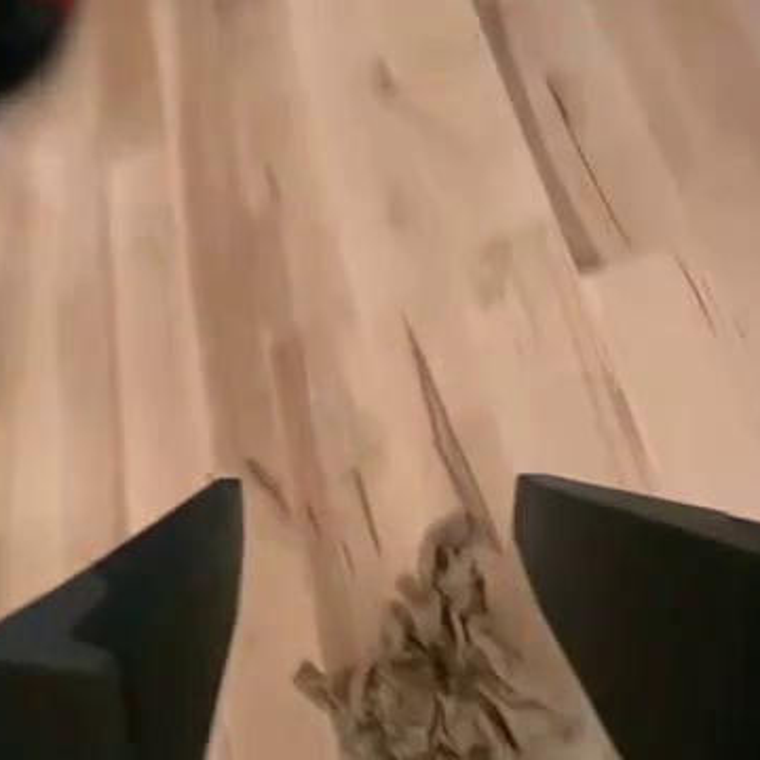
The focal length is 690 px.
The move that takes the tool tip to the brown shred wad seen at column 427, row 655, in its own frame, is 3cm right, 12cm down and 10cm forward.
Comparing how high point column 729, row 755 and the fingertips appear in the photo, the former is lower.
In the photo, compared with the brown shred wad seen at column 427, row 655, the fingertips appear higher.
